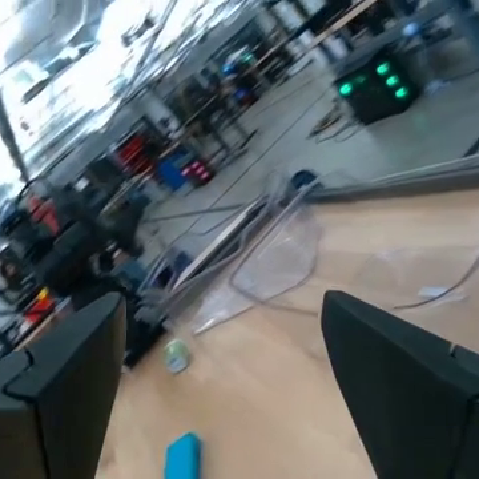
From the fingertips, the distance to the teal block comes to 36.2 cm.
